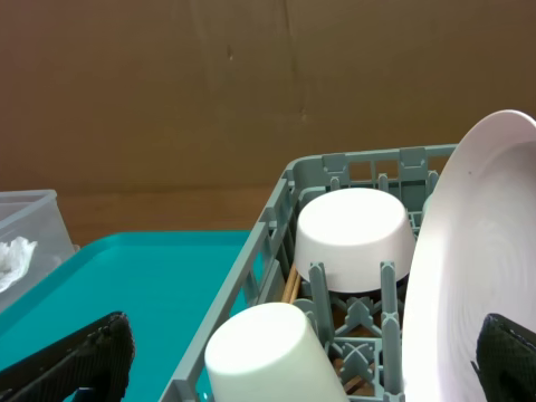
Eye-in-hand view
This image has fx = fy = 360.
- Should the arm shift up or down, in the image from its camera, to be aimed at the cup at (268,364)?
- In the picture, down.
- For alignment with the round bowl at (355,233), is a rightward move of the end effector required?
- yep
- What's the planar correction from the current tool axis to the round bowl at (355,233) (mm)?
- It's 42 mm right and 80 mm down.
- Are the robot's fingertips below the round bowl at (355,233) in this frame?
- Yep.
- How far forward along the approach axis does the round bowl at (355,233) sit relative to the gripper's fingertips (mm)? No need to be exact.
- It's 192 mm.
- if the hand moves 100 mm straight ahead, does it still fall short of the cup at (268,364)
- nope
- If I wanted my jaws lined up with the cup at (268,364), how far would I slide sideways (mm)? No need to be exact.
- Close to 16 mm left.
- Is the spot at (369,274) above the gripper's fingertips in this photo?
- Yep.
